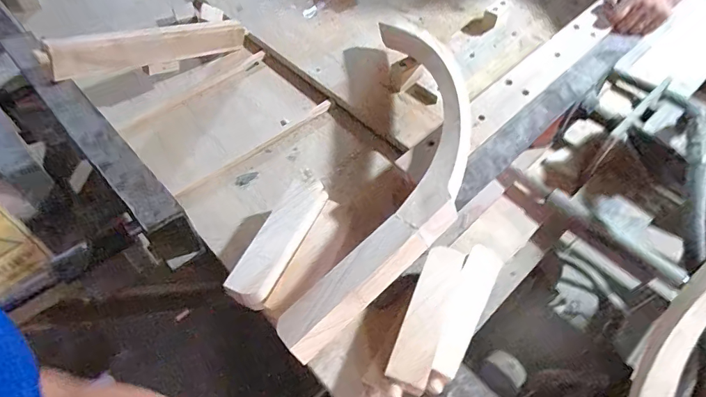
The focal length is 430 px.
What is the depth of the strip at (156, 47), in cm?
74.8
